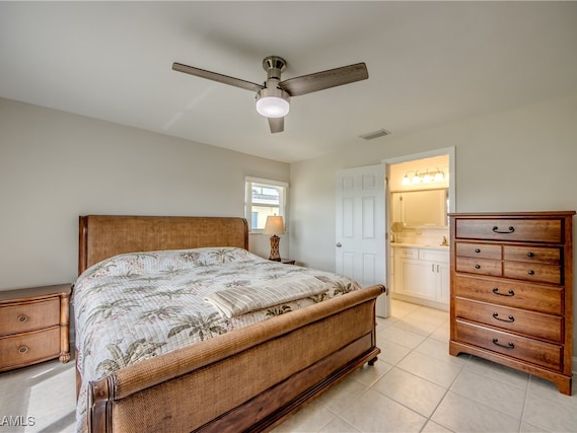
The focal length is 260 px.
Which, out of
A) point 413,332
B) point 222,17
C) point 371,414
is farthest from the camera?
point 413,332

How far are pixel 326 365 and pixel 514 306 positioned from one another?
173 cm

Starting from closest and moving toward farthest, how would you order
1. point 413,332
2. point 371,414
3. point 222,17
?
point 222,17
point 371,414
point 413,332

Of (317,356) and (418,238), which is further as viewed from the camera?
(418,238)

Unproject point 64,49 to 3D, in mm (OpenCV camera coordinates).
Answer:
(-1533, -1145, 1780)

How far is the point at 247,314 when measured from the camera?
1.58 m

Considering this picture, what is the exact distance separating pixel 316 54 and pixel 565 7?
1381 mm

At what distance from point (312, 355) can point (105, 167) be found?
301cm

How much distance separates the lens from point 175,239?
11.1ft

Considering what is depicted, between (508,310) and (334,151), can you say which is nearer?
(508,310)

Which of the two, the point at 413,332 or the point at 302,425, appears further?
the point at 413,332

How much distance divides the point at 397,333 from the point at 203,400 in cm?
254

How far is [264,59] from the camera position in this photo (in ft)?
6.06

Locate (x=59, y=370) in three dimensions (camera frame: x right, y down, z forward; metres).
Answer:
(-2.01, 1.35, 2.28)

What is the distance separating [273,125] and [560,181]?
269cm

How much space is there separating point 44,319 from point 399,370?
3.21 metres

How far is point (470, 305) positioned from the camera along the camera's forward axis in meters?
2.47

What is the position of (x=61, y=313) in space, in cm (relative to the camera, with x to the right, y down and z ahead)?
(-210, 90, 241)

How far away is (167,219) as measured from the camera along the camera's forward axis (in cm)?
336

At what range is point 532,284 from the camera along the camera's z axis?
7.06 ft

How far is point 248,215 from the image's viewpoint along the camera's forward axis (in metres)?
4.40

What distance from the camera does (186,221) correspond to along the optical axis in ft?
11.5

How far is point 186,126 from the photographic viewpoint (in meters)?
3.20
